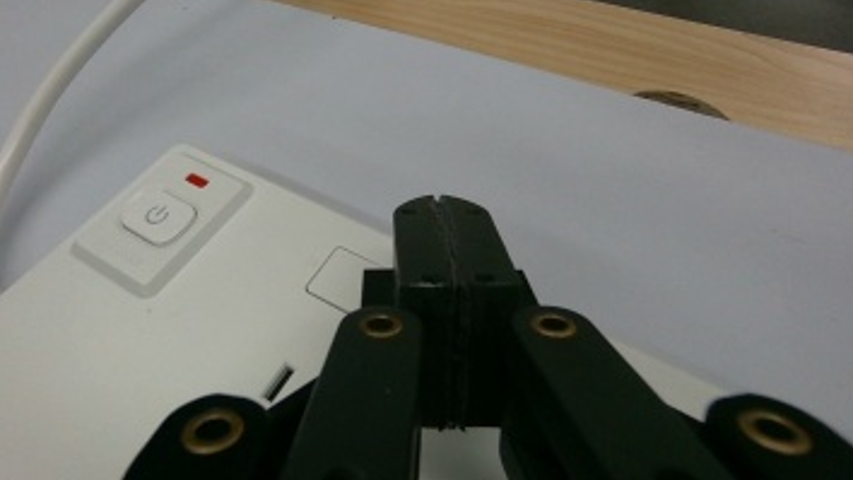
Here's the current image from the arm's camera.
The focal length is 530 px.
> Ignore everything else; how wide is the power button at (160, 215)? (Unit: inches) Leave out the unit.
0.5
> How far from the camera would you say the power button at (160, 215) is? (Unit: inches) Leave out the unit.
5.1
